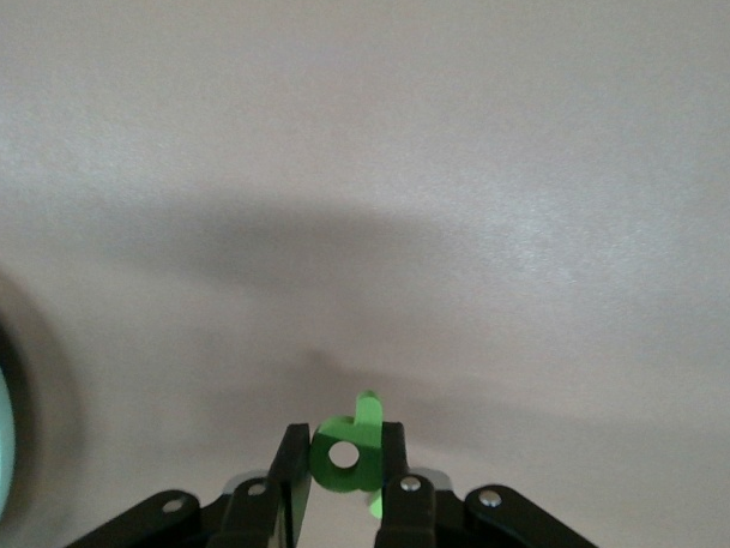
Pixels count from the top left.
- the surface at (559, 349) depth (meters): 0.20
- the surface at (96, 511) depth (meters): 0.23
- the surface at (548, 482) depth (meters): 0.21
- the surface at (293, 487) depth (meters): 0.13
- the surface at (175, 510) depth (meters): 0.11
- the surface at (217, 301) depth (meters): 0.21
